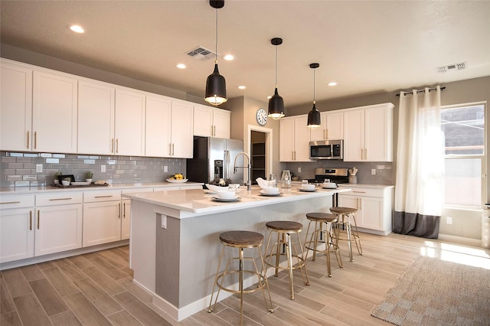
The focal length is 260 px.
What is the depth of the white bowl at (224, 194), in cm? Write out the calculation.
Edge pixels: (215, 194), (236, 194)
Actual size ≈ 17.3 cm
Apparent size = 236 - 215 = 21 px
Depth = focal length · actual size / apparent size = 260 · 17.3 / 21 = 214.2 cm
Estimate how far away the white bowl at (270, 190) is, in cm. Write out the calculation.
Edge pixels: (261, 190), (279, 191)
Actual size ≈ 18.4 cm
Apparent size = √((279 - 261)² + (191 - 190)²) = 18 px
Depth = focal length · actual size / apparent size = 260 · 18.4 / 18 = 265.8 cm
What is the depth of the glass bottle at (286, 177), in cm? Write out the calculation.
Edge pixels: (286, 169), (286, 188)
Actual size ≈ 22.2 cm
Apparent size = 188 - 169 = 19 px
Depth = focal length · actual size / apparent size = 260 · 22.2 / 19 = 303.8 cm
